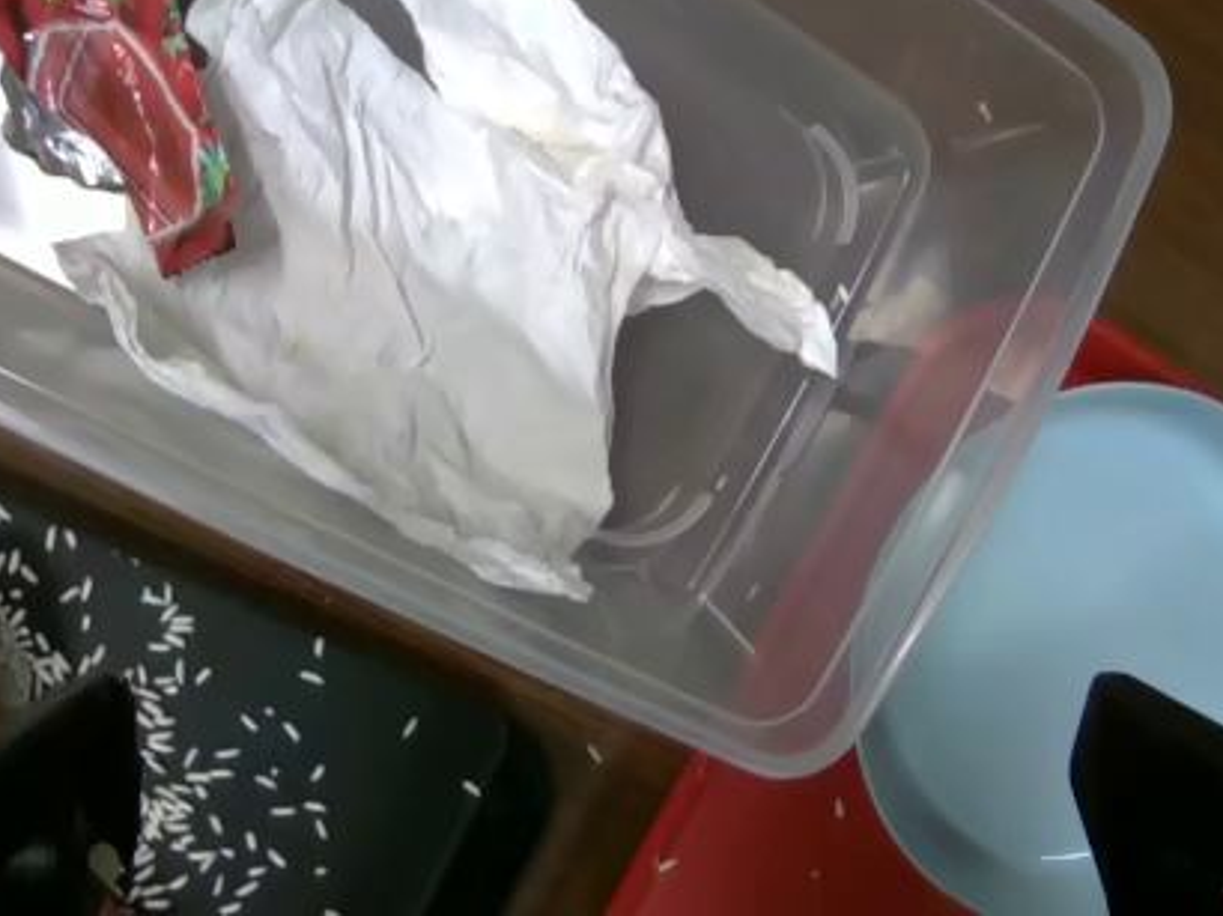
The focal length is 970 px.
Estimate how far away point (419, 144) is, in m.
0.271
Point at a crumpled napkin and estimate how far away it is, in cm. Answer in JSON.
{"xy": [431, 261], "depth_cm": 27.2}
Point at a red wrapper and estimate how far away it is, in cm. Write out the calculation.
Location: (105, 49)
Opposite edges: (0, 73), (179, 8)
Size in pixels = √((179 - 0)² + (73 - 8)²) = 190 px
Physical size ≈ 4.9 cm
Depth = focal length · physical size / size in pixels = 970 · 4.9 / 190 = 25.0 cm
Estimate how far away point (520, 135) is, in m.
0.273
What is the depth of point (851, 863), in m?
0.325
